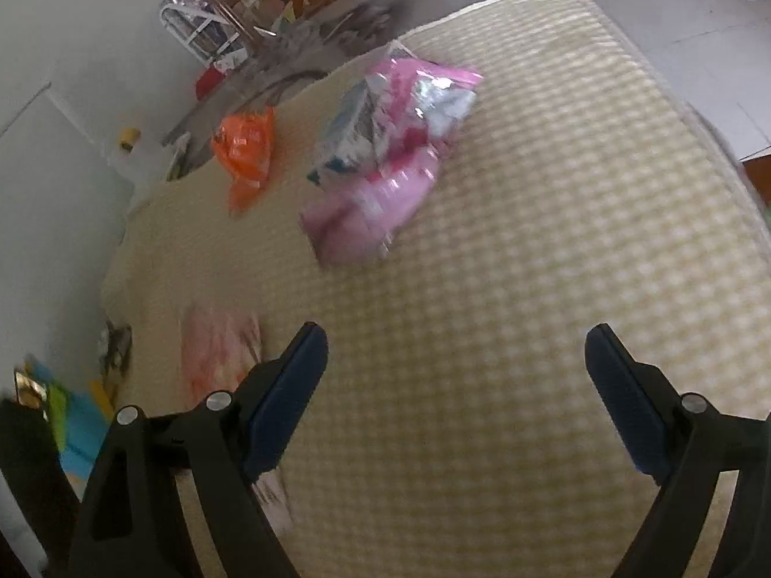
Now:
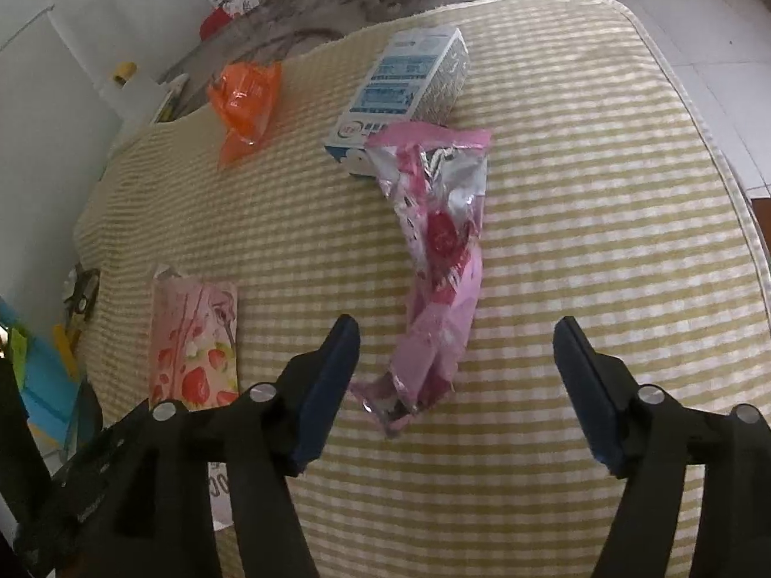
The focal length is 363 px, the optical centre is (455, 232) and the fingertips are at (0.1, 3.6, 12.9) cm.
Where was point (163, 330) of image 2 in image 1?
[193, 364]
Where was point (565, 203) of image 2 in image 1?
[542, 185]
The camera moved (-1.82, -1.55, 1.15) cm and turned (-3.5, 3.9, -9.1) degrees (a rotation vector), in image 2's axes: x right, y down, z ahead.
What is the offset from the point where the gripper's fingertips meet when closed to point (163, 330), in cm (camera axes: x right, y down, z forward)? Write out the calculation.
Match in image 1: (193, 364)
Lens distortion: too large to triangulate
Depth ≈ 16.4 cm
Right of the camera ≈ -18.1 cm
Down from the camera ≈ 6.1 cm
Offset = (right, down, depth) − fingertips = (-18.1, 6.1, 16.4) − (0.1, 3.6, 12.9) = (-18.2, 2.5, 3.5) cm
Is that point where the fingertips would close? no
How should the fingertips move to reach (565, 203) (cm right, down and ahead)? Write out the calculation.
Match in image 1: (542, 185)
Lens distortion: small
With the camera's turn undone = (542, 185) rotated by (3.5, -3.9, 9.1) degrees = (525, 176)
Disparity in x = 525 − 565 = -40 px
Pixels from centre = 525 − 455 = 70 px
Depth = (focal length × move right − pixels from centre × move ahead) / disparity = (363 × (-1.82) − 70 × 1.15) / (-40) = (-660.66 − 80.5) / (-40) = -741.16 / (-40) = 18.5 cm
Right of the camera ≈ 5.8 cm
Down from the camera ≈ -1.6 cm
Offset = (right, down, depth) − fingertips = (5.8, -1.6, 18.5) − (0.1, 3.6, 12.9) = (5.7, -5.2, 5.6) cm
Is that point where the fingertips would close? no
